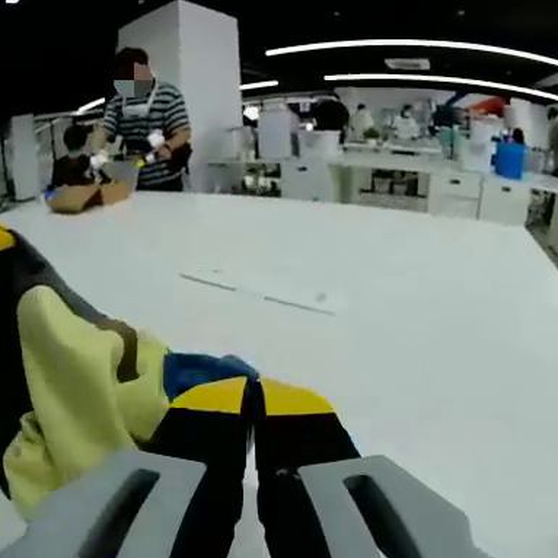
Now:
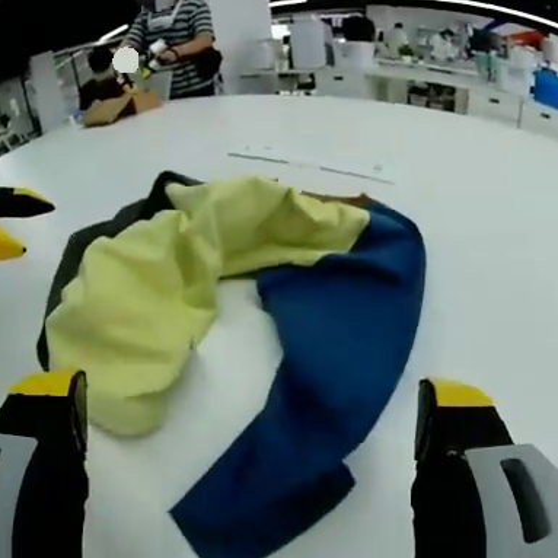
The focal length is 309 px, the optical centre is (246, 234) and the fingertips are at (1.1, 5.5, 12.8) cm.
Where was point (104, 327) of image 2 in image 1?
[58, 473]
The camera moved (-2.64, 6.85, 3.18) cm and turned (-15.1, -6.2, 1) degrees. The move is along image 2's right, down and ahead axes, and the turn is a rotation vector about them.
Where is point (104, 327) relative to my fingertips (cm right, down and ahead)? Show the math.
In image 1: (58, 473)
Lens distortion: too large to triangulate
Depth by eye: about 16.8 cm
Right of the camera: about -8.6 cm
Down from the camera: about 5.7 cm
From the fingertips = (right, down, depth) - fingertips = (-8.6, 5.7, 16.8) - (1.1, 5.5, 12.8) = (-9.7, 0.2, 4.0) cm
Between the fingers? no
